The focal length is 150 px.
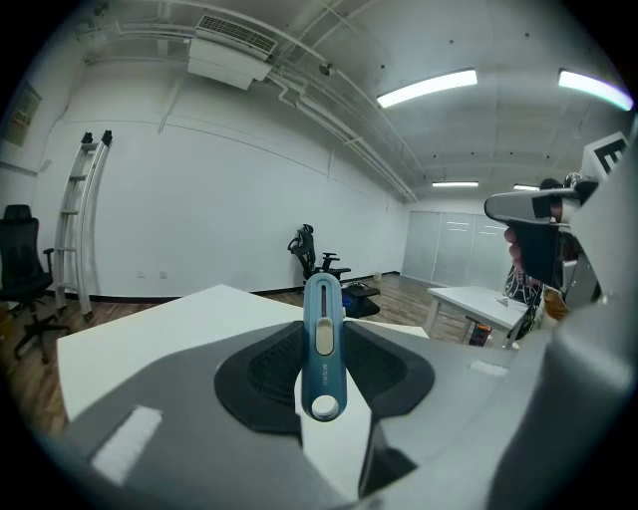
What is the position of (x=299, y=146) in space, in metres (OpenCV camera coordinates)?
(-0.199, -1.053, 1.290)

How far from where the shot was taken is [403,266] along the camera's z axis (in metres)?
2.770

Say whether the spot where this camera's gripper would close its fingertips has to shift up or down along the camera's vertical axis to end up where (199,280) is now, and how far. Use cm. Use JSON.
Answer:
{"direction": "down", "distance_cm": 16.1}

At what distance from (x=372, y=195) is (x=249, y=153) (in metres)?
1.704

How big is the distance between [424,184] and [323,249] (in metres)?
2.505

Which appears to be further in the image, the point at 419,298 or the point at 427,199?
the point at 427,199

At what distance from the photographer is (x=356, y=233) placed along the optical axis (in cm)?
196.6

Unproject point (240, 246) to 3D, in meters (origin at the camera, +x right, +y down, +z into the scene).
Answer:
(-0.646, -0.052, 1.140)

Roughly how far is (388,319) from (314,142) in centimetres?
187.1

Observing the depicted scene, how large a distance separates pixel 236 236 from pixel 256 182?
0.479 m

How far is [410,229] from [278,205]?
101.32 inches

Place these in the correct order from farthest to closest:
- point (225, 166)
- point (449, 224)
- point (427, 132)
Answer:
point (449, 224)
point (427, 132)
point (225, 166)

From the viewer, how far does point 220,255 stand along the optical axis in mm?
1051

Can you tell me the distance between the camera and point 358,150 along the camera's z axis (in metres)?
1.486

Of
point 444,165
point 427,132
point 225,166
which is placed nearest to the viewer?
point 225,166

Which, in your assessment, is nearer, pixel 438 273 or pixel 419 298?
pixel 419 298

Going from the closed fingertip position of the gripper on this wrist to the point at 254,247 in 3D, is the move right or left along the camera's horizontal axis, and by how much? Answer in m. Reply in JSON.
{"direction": "left", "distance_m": 0.562}

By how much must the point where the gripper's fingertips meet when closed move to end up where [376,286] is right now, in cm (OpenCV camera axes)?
(77.3, 40.9, 184.6)

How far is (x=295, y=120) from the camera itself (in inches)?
47.29

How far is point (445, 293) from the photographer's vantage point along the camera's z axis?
55.6 cm

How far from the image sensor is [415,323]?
3.616 feet

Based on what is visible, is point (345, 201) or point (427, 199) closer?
point (345, 201)

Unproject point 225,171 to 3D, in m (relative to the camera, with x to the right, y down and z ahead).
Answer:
(-0.726, -0.630, 0.961)

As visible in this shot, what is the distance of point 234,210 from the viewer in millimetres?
1067

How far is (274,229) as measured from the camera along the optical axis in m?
1.297

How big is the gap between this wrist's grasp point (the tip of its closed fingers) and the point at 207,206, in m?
1.235

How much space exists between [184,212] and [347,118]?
184.0 centimetres
